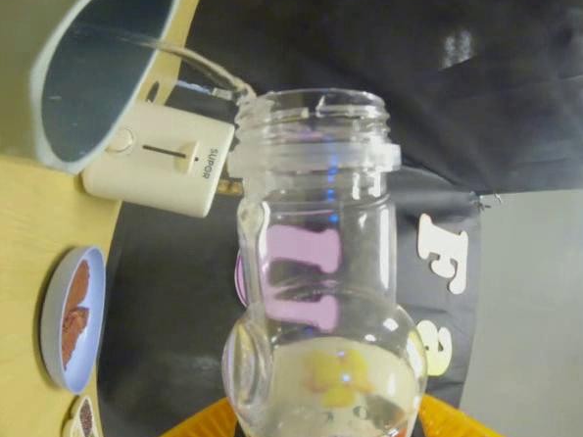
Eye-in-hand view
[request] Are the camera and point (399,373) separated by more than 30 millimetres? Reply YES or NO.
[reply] YES.
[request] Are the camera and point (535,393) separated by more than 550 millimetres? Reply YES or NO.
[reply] YES.
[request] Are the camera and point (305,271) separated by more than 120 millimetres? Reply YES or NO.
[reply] NO.
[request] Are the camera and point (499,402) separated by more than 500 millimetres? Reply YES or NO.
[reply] YES.
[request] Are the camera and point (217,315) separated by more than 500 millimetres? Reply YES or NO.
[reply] YES.
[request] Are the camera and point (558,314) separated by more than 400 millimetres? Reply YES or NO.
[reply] YES.
